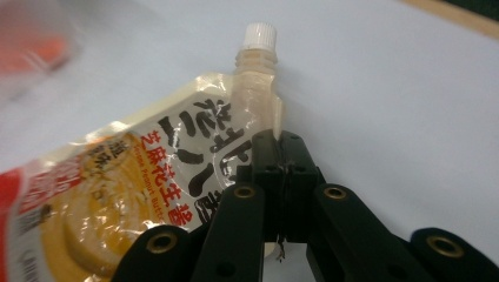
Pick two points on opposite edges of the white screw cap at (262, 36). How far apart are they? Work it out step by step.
True size ≈ 1.8 cm
Edge pixels: (245, 34), (275, 39)
Apparent size = sqrt((275 - 245)^2 + (39 - 34)^2) = 30 px
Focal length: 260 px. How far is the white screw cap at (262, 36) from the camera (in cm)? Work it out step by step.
Depth = focal length * true size / apparent size = 260 * 1.8 / 30 = 15.6 cm
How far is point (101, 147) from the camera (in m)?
0.128
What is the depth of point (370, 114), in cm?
15.1
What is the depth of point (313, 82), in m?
0.163
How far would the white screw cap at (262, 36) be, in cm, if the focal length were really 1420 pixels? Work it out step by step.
Depth = focal length * true size / apparent size = 1420 * 1.8 / 30 = 85.2 cm
